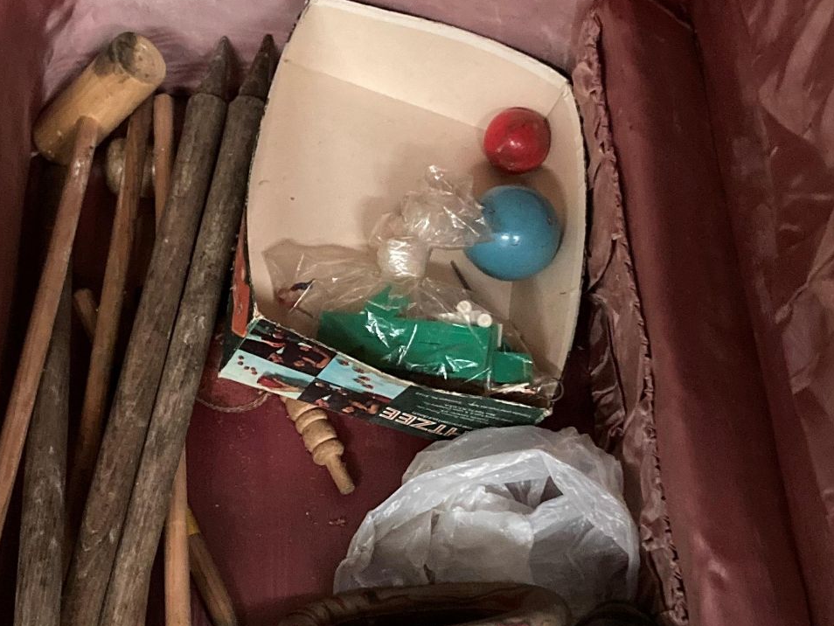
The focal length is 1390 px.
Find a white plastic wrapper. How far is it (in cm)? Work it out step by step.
Pixel: (503, 518)
Edge pixels: (356, 532), (628, 511)
Span in the image = sqrt((628 - 356)^2 + (532 - 511)^2) = 273 px
Actual span: about 21.0 cm
Distance from the camera = focal length * actual span / span in the image = 1390 * 21.0 / 273 = 106.9 cm
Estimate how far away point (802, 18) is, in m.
1.004
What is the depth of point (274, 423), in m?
1.211
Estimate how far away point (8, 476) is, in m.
1.046
